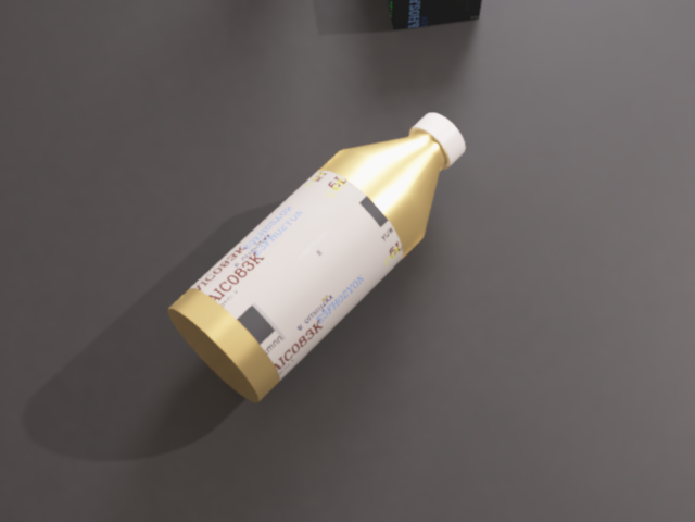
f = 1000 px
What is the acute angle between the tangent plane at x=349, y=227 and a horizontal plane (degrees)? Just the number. 22
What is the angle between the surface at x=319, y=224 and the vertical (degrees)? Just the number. 88
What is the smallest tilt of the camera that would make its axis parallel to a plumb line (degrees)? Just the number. 27
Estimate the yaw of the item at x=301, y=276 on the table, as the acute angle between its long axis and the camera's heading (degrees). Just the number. 45
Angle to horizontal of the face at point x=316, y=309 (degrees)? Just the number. 56
